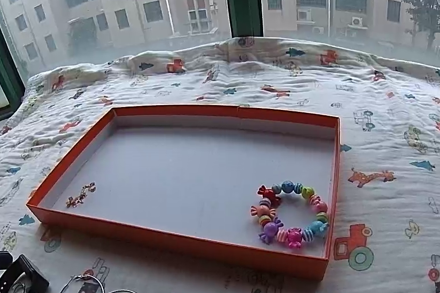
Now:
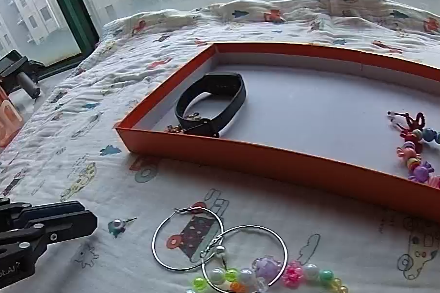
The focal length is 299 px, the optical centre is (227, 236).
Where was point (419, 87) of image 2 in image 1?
[295, 133]
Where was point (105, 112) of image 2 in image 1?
[24, 178]
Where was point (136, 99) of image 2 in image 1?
[48, 165]
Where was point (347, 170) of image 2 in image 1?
[191, 240]
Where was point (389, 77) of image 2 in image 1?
[266, 128]
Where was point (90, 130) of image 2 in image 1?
[12, 197]
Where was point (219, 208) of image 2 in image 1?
[102, 275]
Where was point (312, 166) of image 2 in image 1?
[166, 238]
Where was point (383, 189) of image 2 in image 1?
[224, 252]
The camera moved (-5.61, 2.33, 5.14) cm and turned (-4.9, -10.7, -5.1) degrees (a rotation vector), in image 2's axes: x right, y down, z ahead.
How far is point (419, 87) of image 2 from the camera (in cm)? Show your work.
In image 1: (295, 133)
Lens distortion: too large to triangulate
Depth by eye ≈ 23.5 cm
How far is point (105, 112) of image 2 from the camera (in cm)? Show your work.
In image 1: (24, 178)
Lens distortion: too large to triangulate
Depth by eye ≈ 34.2 cm
